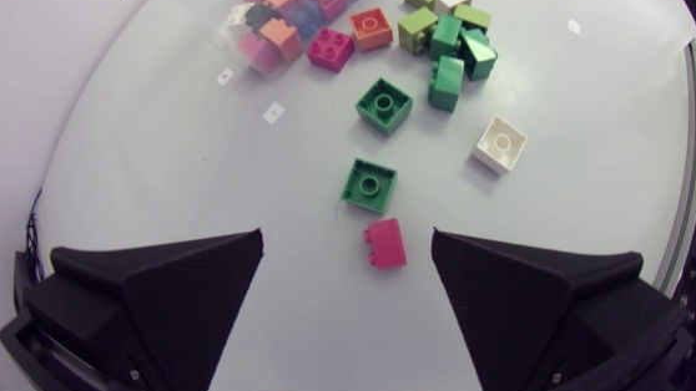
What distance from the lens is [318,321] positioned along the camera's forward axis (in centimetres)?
21.1

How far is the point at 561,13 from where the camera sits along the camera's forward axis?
199mm

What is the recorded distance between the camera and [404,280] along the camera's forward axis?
20.3 cm

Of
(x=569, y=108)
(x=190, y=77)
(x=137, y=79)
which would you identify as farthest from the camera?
(x=137, y=79)

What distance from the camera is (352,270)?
0.694 ft

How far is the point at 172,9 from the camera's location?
0.32 m

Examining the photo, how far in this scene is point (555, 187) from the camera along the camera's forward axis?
0.19m

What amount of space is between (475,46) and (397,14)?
9.6 cm

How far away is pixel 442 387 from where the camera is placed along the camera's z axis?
183 millimetres

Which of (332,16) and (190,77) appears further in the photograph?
(190,77)

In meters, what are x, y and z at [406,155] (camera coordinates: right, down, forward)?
(0.045, -0.031, 0.215)

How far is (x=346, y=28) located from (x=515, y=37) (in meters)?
0.17

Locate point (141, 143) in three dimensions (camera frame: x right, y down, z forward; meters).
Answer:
(-0.256, -0.057, 0.279)

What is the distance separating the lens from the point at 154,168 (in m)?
0.27

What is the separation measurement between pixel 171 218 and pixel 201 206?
0.148 feet

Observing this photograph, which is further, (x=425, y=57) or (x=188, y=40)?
(x=188, y=40)

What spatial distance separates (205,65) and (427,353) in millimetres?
365

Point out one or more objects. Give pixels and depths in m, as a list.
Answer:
- small red brick (384, 242): 0.179 m
- dark green brick (368, 186): 0.207 m
- white brick (499, 145): 0.183 m
